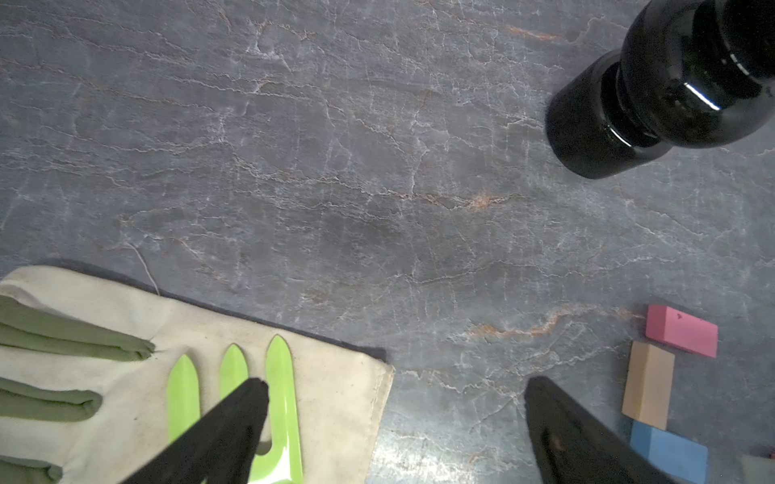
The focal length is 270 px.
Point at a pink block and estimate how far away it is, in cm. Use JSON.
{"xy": [681, 330], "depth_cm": 23.7}
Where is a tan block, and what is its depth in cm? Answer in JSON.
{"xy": [647, 385], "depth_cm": 22.3}
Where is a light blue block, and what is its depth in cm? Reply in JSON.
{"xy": [669, 450], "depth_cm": 21.9}
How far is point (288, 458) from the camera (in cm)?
17.0
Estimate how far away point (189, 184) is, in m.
0.189
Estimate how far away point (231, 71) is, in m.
0.204
